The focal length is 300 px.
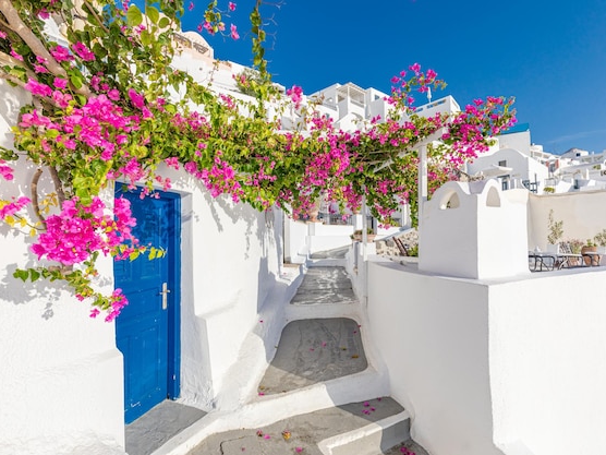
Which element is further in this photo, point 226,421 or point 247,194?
point 247,194

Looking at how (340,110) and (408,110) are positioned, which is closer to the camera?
(408,110)

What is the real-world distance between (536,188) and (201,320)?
28.7 m

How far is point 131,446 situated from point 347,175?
4.80m

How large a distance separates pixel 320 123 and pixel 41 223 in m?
3.91

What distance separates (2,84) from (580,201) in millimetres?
10216

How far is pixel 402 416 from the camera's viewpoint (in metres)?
4.06

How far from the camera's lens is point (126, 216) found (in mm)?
2189

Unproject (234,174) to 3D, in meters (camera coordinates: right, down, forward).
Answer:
(-0.95, -0.74, 4.17)

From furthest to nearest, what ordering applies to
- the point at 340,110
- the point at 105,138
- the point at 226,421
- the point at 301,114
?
the point at 340,110, the point at 301,114, the point at 226,421, the point at 105,138

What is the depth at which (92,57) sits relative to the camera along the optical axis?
2.29m

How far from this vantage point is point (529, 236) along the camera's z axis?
837cm

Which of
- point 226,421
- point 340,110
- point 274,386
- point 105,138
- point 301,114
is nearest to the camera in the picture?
point 105,138

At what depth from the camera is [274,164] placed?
4508 mm

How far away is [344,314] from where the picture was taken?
690 centimetres

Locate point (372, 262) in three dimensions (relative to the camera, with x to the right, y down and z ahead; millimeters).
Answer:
(1381, 694, 6035)

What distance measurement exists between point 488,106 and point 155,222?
186 inches

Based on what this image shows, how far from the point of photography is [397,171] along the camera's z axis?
20.1ft

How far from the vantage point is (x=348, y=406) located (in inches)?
168

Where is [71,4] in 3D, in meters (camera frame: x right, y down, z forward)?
(-1.54, -1.48, 1.99)

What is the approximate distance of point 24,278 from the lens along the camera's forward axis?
1969mm

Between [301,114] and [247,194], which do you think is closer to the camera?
[247,194]

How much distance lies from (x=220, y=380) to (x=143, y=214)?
7.70 feet
